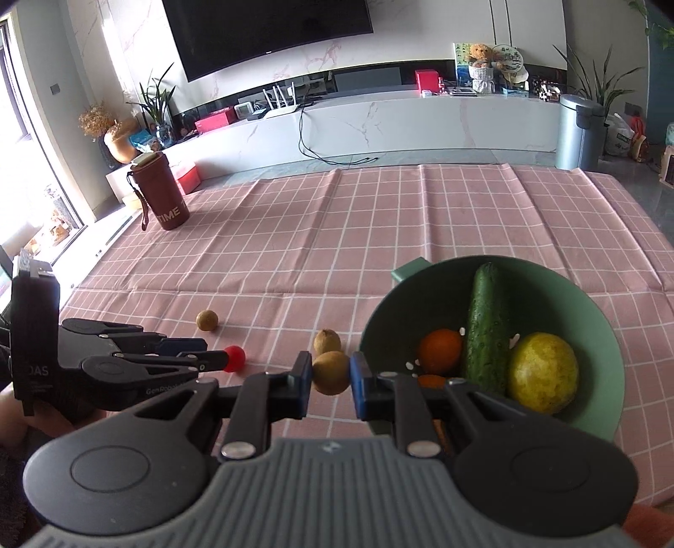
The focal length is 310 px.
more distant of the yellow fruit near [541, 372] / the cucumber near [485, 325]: The cucumber.
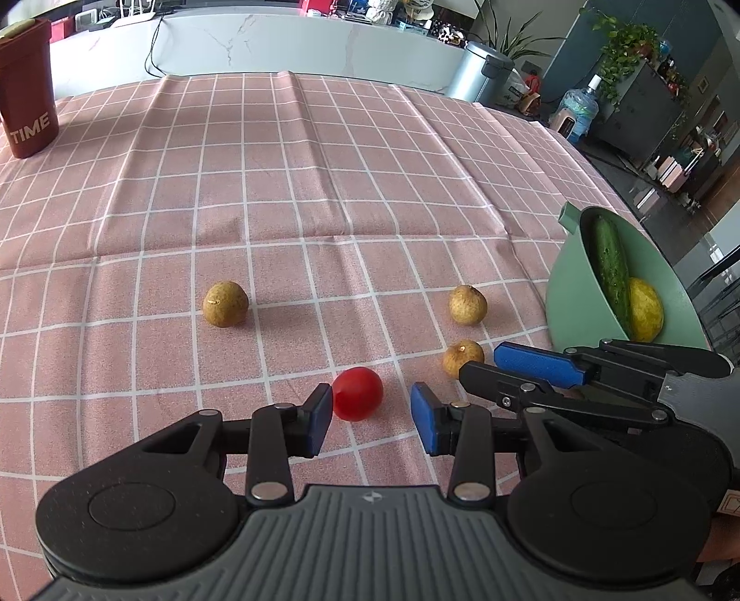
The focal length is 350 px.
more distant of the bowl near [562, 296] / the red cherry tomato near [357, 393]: The bowl.
